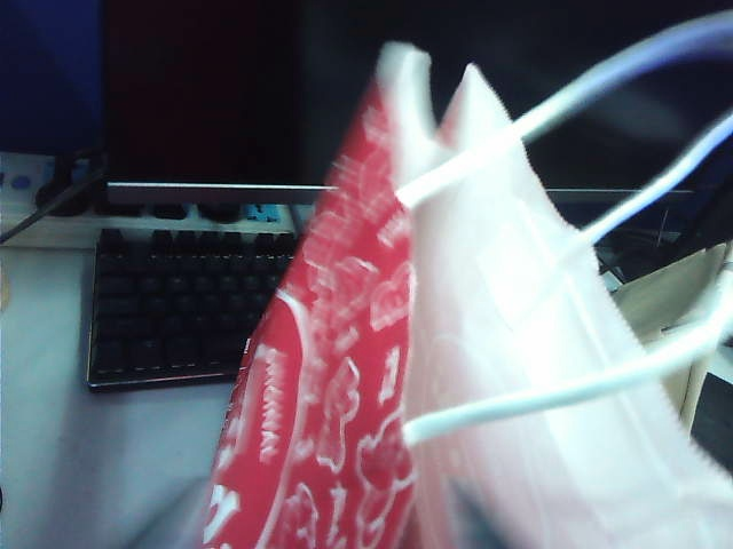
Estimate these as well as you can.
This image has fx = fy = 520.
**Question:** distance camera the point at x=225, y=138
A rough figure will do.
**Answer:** 32 cm

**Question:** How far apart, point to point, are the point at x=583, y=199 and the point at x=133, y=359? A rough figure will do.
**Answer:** 42 cm

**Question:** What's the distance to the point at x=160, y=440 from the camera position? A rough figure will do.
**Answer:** 36 cm

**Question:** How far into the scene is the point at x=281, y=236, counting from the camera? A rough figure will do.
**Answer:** 50 cm

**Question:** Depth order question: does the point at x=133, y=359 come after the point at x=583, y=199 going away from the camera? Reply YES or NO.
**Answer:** NO

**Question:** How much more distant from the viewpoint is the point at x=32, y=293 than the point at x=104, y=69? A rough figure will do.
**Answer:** 14 cm

